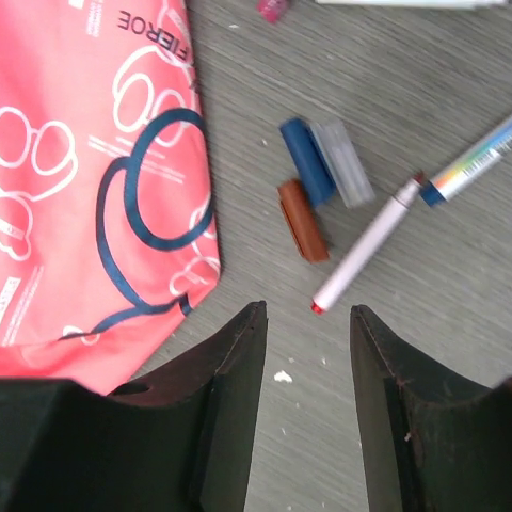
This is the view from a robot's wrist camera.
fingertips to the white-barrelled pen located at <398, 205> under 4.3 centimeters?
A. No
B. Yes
A
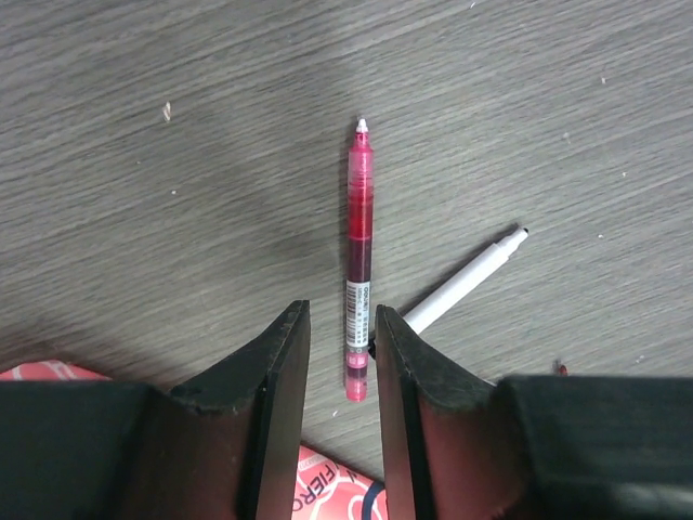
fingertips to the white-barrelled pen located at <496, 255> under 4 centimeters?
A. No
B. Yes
A
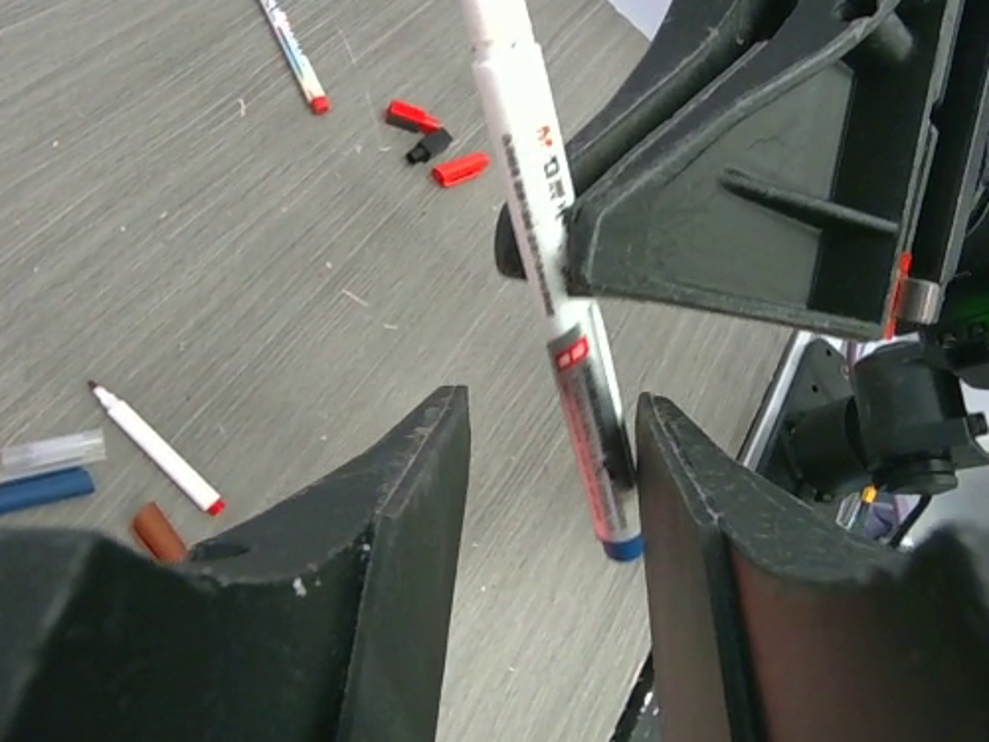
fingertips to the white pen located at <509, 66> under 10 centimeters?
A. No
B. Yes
B
